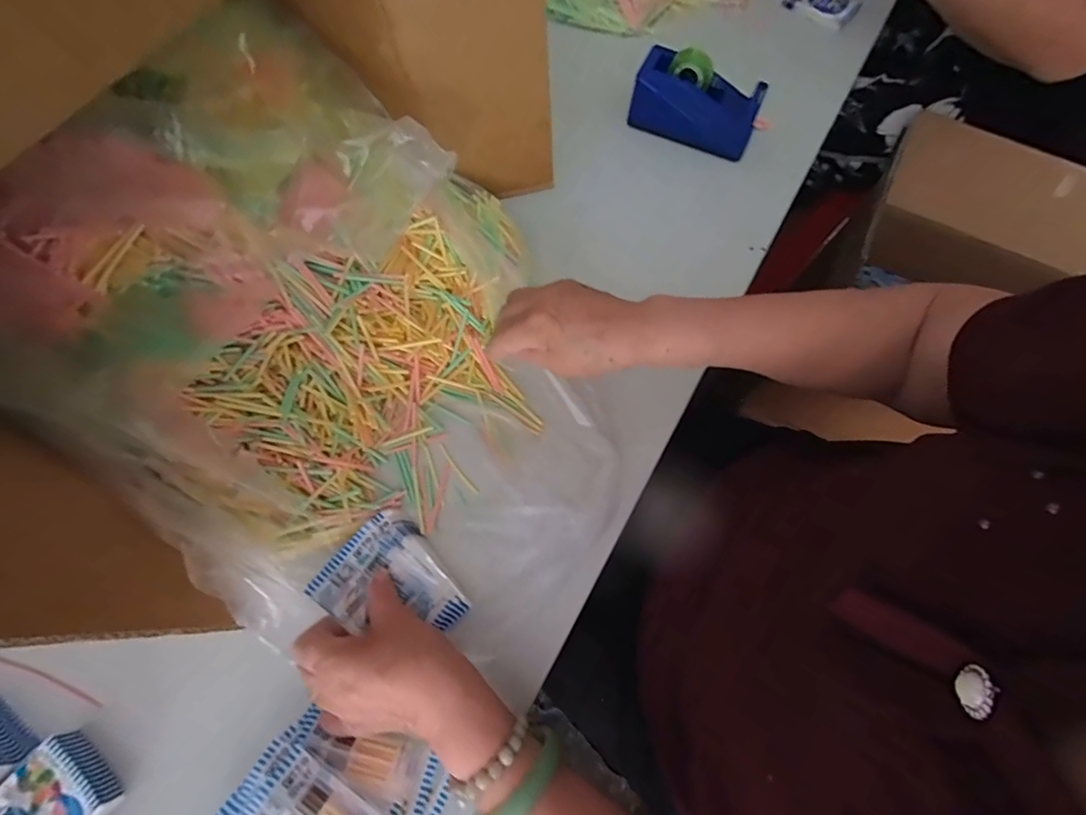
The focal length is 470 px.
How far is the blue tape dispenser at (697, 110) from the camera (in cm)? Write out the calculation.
Edge pixels: (635, 80), (755, 122)
Actual size ≈ 15.2 cm
Size in the image = √((755 - 635)² + (122 - 80)²) = 127 px
Distance = focal length · actual size / size in the image = 470 · 15.2 / 127 = 56.3 cm
